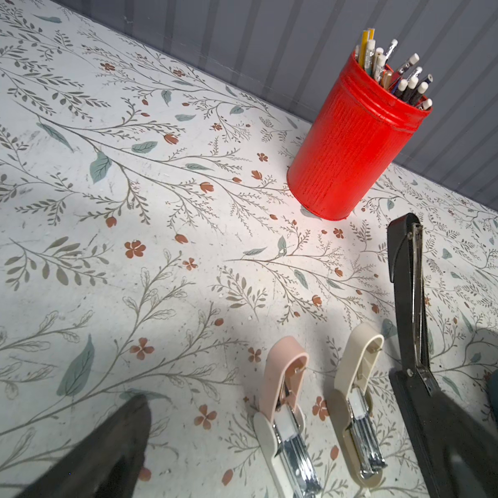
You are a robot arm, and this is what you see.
**Question:** If the camera image were accidentally flipped horizontally twice, which side of the gripper would the long black stapler be on, right or left?
**Answer:** Right.

**Question:** To get farther from the long black stapler, which way should the gripper slide sideways in the camera's view, right or left?
**Answer:** Left.

